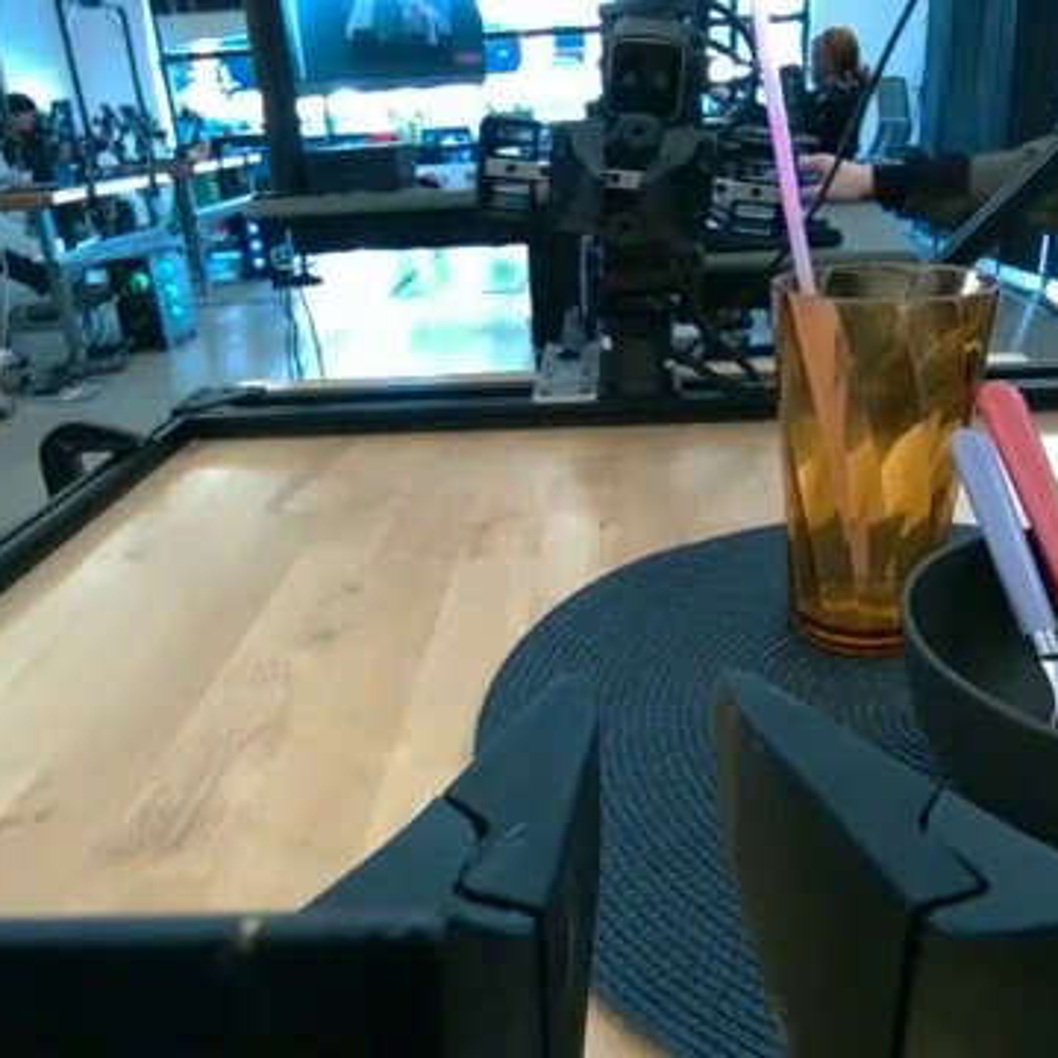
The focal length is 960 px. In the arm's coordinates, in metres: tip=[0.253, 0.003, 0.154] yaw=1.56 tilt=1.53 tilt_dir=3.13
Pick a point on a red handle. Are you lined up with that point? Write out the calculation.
Red handle: pixel (1044, 501)
Spot straight below the gripper: below the image
Error right in the image ≈ 0.166 m
Error up in the image ≈ 0.237 m
Image right, in the arm's axes = (cos(yaw), sin(yaw)) = (cos(1.56), sin(1.56)) = (0.011, 1.000)
Image up, in the arm's axes = (-sin(yaw), cos(yaw)) = (-1.000, 0.011)
Move = error right × image right + error up × image up = 0.166 × (0.011, 1.000) + 0.237 × (-1.000, 0.011) = (-0.235, 0.169) m
Goal = tip + move = (0.253, 0.003) + (-0.235, 0.169) = (0.018, 0.172) m
Length of the move = √((-0.235)² + 0.169²) = 0.289 m
Lined up (within 0.02 m)? 0.289 ≥ 0.02, so no
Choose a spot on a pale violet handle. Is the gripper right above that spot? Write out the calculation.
Pale violet handle: pixel (1000, 545)
Spot straight below the gripper: below the image
Error right in the image ≈ 0.146 m
Error up in the image ≈ 0.224 m
Image right, in the arm's axes = (cos(yaw), sin(yaw)) = (cos(1.56), sin(1.56)) = (0.011, 1.000)
Image up, in the arm's axes = (-sin(yaw), cos(yaw)) = (-1.000, 0.011)
Move = error right × image right + error up × image up = 0.146 × (0.011, 1.000) + 0.224 × (-1.000, 0.011) = (-0.222, 0.148) m
Goal = tip + move = (0.253, 0.003) + (-0.222, 0.148) = (0.031, 0.151) m
Length of the move = √((-0.222)² + 0.148²) = 0.267 m
Lined up (within 0.02 m)? 0.267 ≥ 0.02, so no
